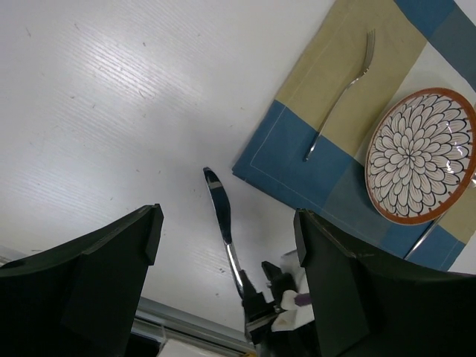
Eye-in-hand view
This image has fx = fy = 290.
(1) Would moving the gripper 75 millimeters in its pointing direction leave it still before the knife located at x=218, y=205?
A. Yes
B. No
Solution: A
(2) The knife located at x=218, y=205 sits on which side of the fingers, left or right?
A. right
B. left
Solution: B
